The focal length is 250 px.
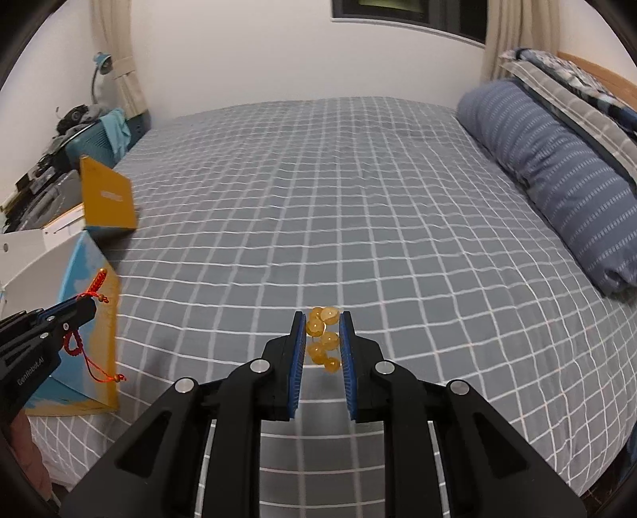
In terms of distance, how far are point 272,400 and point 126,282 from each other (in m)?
0.398

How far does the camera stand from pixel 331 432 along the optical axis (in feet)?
0.608

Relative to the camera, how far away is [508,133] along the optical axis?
1.594 feet

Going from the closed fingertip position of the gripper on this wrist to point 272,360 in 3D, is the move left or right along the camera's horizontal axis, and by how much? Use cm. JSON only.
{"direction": "left", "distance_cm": 1.9}

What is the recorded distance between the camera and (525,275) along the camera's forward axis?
292 millimetres

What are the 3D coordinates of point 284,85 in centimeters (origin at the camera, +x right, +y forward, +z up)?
(-17.5, 84.9, 74.8)

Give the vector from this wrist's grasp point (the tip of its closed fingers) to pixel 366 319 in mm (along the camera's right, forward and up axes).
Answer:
(46, 140, -31)

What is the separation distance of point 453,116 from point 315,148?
0.643 meters

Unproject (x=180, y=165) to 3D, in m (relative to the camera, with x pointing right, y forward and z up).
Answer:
(-0.453, 0.635, 0.299)

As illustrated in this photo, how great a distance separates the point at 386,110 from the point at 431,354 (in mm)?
869

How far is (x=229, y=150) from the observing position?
26.47 inches

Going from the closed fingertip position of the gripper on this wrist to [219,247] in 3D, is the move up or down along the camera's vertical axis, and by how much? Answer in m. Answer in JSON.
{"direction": "up", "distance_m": 0.057}

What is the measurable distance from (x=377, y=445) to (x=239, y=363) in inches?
6.38

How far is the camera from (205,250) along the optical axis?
0.357 m

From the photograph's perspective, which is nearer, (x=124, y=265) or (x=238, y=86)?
(x=124, y=265)

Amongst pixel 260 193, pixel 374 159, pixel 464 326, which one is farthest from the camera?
pixel 374 159

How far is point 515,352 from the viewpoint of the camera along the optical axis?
21.7 cm

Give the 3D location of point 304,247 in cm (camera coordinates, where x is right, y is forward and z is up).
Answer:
(-3.0, 35.8, 1.8)

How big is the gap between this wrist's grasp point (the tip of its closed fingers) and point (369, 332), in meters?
0.143

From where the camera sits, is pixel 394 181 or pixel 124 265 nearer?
pixel 124 265

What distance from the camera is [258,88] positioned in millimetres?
853

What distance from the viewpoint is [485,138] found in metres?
0.611

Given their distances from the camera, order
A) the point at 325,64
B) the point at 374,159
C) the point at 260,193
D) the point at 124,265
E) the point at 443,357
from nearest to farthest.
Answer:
the point at 443,357 → the point at 124,265 → the point at 260,193 → the point at 374,159 → the point at 325,64

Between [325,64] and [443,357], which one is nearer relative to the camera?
[443,357]

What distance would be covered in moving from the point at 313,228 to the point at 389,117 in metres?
0.640

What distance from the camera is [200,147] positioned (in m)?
0.715

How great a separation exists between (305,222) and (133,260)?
1.056 feet
